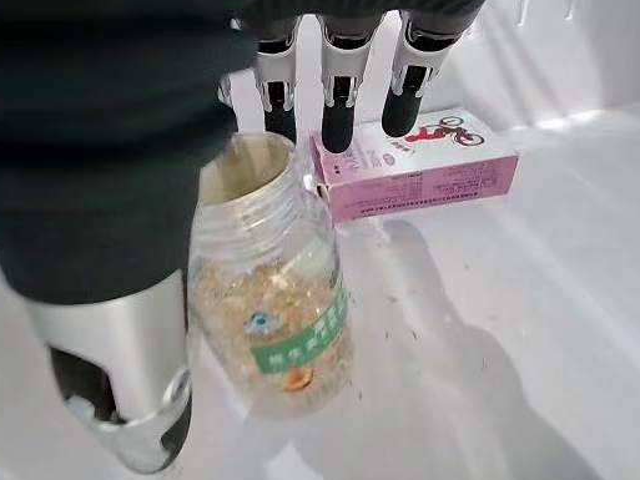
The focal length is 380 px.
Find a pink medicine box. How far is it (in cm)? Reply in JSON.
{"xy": [449, 160], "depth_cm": 21.7}
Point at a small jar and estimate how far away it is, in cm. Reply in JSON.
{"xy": [268, 296], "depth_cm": 11.1}
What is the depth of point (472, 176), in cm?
21.8
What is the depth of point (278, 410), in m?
0.145
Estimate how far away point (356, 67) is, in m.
0.130
